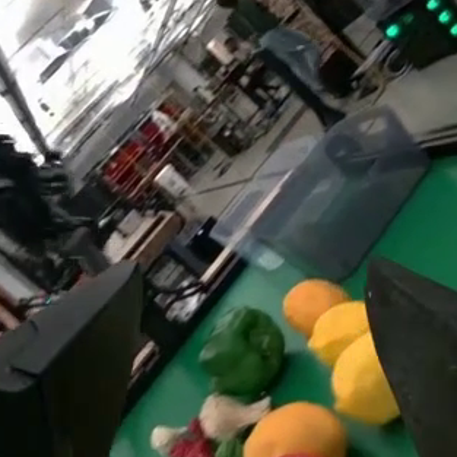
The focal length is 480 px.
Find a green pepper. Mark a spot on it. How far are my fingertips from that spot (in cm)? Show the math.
Where the fingertips would meet: pixel (258, 278), depth ≈ 10.9 cm
Green pepper: pixel (246, 343), depth ≈ 46.7 cm
Forward = object depth - fingertip depth = 46.7 - 10.9 = 35.8 cm
Right of the fingertips ≈ 2.3 cm
Down from the fingertips ≈ 12.5 cm
Total distance = sqrt(forward^2 + right^2 + down^2) = sqrt(35.8^2 + 2.3^2 + 12.5^2) = 38.0 cm
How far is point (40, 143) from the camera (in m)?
4.474
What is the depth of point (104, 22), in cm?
477.9
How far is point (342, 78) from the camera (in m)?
3.936
